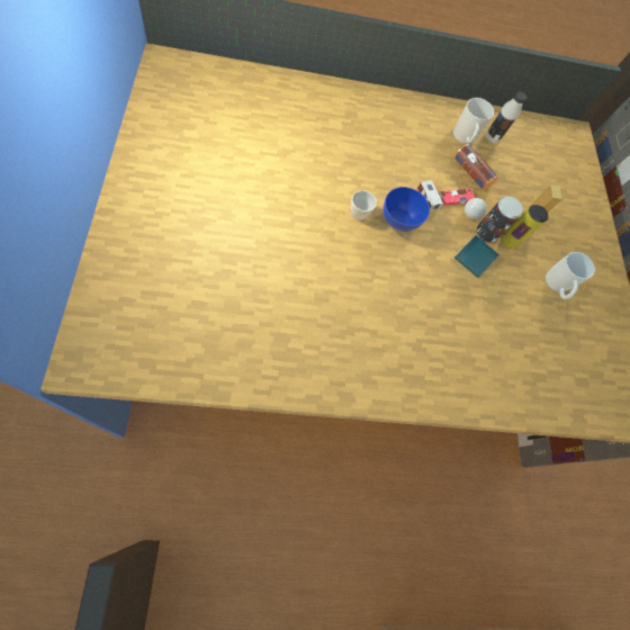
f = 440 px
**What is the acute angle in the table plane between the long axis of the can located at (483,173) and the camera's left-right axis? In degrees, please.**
56°

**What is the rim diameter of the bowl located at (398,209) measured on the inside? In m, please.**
0.116 meters

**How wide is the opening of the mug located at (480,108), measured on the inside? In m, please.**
0.078 meters

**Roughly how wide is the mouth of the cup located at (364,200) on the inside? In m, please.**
0.061 meters

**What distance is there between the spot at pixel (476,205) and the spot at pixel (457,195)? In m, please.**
0.078 meters

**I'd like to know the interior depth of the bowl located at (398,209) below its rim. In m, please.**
0.059 meters

